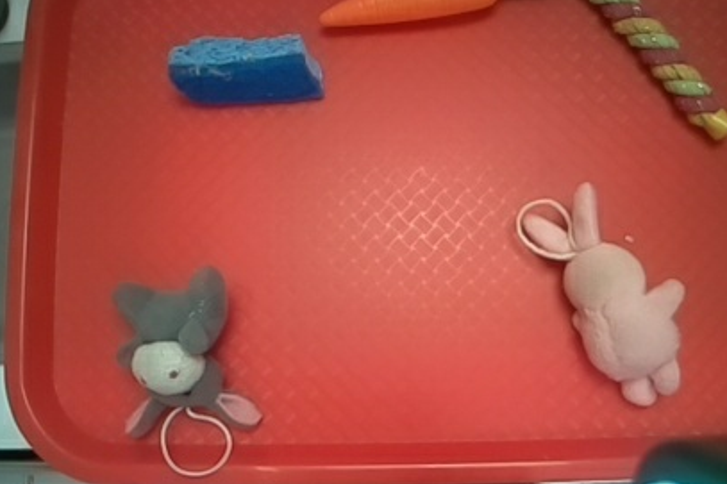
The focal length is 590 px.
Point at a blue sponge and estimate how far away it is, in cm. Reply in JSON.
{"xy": [247, 68], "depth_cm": 28.0}
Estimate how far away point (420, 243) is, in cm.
29.9
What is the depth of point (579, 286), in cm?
28.9
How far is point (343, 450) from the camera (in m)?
0.287
